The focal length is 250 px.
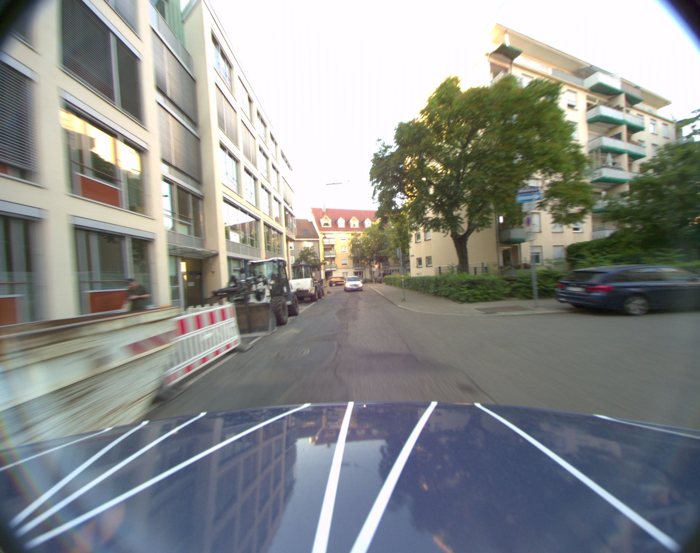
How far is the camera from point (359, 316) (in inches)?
420

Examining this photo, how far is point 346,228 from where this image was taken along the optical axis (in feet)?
185

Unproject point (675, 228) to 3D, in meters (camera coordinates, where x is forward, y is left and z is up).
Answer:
(12.75, -16.79, 2.61)

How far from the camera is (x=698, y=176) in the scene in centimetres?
1161

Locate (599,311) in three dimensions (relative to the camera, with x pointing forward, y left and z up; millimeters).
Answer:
(7087, -7169, -922)

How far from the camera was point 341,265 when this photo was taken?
55611 mm

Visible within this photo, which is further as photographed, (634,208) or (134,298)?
(634,208)

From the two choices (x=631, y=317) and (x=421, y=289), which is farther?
(x=421, y=289)

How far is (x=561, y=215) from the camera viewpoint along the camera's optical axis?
12.0 metres

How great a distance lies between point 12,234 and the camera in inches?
208

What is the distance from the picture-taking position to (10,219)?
5.13 metres

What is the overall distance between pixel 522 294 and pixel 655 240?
992 cm

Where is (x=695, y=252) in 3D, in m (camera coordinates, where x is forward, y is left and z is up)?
(12.87, -18.02, 1.38)

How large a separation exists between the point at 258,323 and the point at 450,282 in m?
9.04

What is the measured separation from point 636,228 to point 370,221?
47.4m

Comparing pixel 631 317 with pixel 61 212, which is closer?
pixel 61 212

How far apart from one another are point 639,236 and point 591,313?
10.9m

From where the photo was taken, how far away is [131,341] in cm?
257

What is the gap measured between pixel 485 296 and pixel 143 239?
13.5m

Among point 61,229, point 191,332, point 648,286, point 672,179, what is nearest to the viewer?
point 191,332

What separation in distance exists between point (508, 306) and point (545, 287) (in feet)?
7.09

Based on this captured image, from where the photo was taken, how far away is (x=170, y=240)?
1119 cm

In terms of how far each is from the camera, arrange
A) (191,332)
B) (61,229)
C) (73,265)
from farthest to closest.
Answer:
(73,265)
(61,229)
(191,332)
